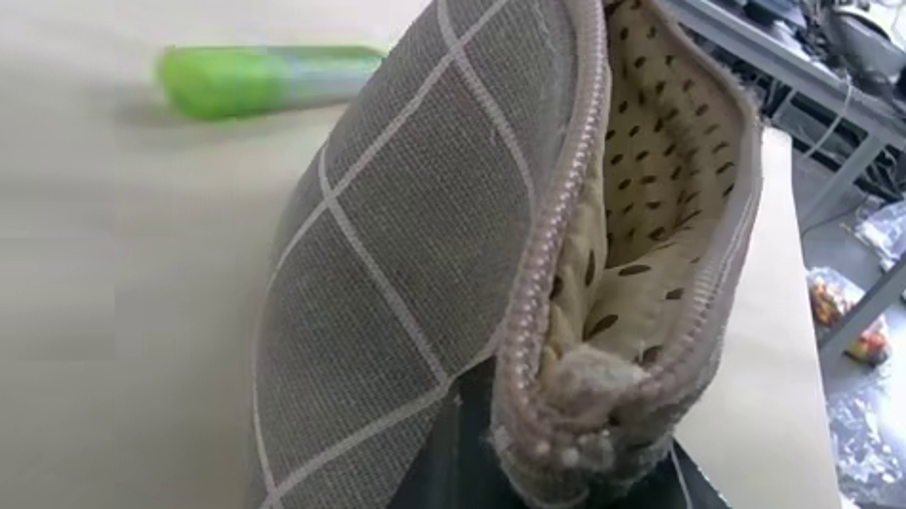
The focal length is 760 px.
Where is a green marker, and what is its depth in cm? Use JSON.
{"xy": [260, 73], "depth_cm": 26.6}
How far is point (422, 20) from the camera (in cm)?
14.5
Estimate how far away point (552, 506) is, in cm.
6.3
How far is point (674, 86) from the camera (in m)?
0.124
